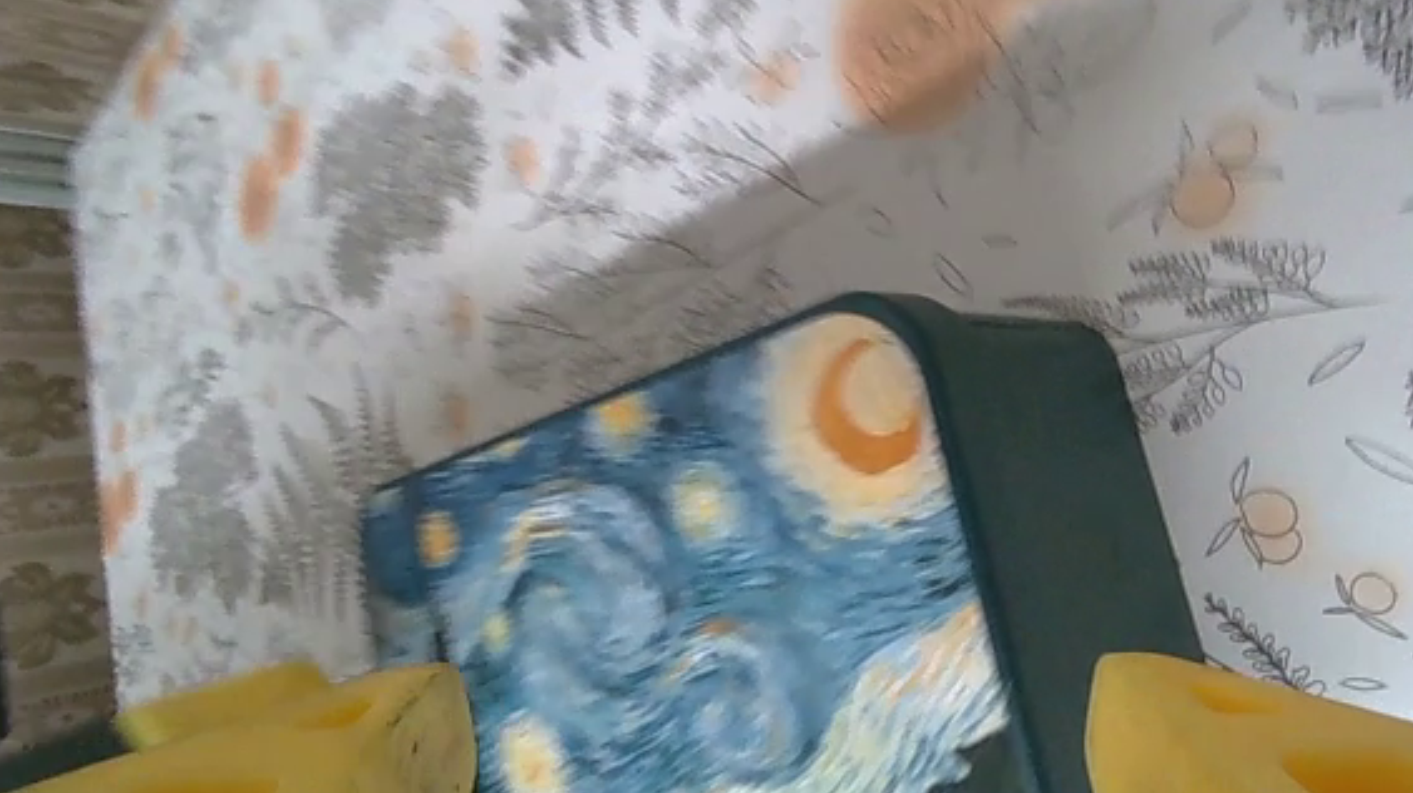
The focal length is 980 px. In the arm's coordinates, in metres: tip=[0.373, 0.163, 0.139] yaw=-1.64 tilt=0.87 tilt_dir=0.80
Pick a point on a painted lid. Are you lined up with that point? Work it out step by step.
Painted lid: at (736, 611)
Spot straight below the gripper: (1045, 610)
Gap right in the image ≈ -0.052 m
Gap up in the image ≈ -0.005 m
Image right, in the arm's axes = (cos(yaw), sin(yaw)) = (cos(-1.64), sin(-1.64)) = (-0.069, -0.998)
Image up, in the arm's axes = (-sin(yaw), cos(yaw)) = (0.998, -0.069)
Move = gap right · image right + gap up · image up = -0.052 · (-0.069, -0.998) + (-0.005) · (0.998, -0.069) = (-0.001, 0.052) m
Goal = tip + move = (0.373, 0.163) + (-0.001, 0.052) = (0.372, 0.215) m
Distance to move = √((-0.001)² + 0.052²) = 0.052 m
Lined up (within 0.02 m)? 0.052 ≥ 0.02, so no
